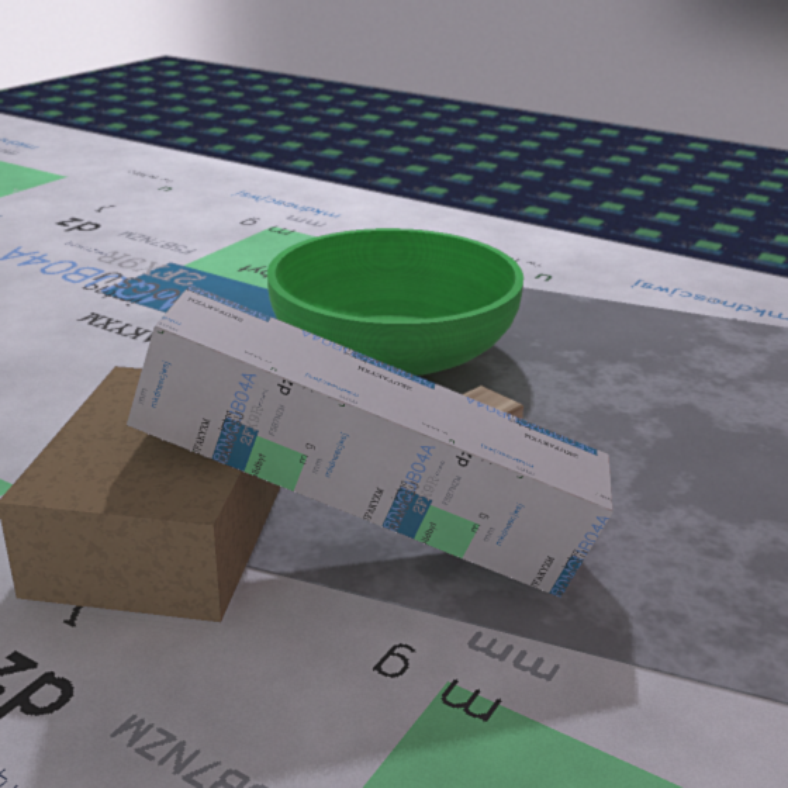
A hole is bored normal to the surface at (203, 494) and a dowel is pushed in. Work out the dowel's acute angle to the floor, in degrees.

About 90°.

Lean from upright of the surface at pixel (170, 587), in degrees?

About 0°.

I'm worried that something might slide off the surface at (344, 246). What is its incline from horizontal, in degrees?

About 86°.

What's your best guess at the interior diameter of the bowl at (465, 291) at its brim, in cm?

About 13.1 centimeters.

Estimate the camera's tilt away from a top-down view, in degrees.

About 62°.

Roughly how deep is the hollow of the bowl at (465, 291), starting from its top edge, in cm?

About 4.3 centimeters.

